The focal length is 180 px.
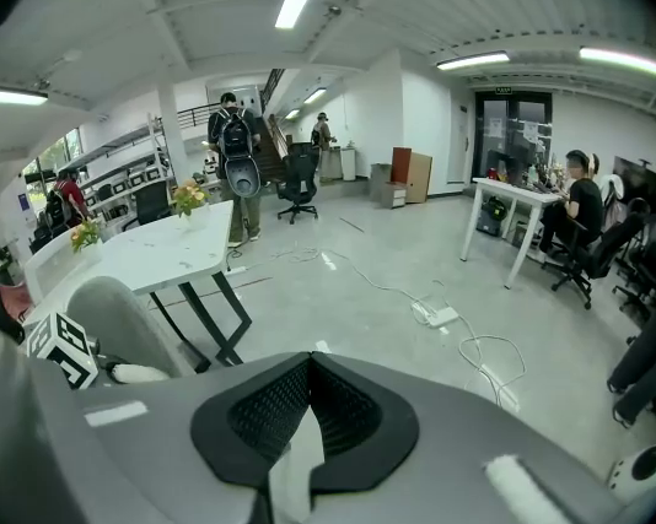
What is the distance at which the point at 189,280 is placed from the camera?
0.928ft

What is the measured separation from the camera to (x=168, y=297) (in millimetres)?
1299

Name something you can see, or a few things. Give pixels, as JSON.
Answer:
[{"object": "chair", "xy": [122, 318]}]

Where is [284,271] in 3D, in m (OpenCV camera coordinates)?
(-0.386, 0.087, 1.612)

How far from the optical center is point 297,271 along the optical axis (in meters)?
1.603

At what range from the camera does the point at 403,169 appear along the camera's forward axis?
9.739ft

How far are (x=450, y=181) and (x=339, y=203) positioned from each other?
8.868 feet

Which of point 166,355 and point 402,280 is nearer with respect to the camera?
point 166,355

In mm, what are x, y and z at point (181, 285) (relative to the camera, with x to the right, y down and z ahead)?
(-423, 69, 444)

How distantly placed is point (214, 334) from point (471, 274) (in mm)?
1855

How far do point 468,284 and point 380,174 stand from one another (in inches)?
97.83

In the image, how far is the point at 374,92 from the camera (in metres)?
2.831

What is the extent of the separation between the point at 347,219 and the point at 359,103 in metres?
2.867

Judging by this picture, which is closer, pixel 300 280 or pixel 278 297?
pixel 278 297

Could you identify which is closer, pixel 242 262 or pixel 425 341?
pixel 425 341

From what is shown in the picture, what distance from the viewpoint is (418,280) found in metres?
1.409

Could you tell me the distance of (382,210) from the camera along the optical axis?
2967 millimetres

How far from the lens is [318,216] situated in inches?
112.25
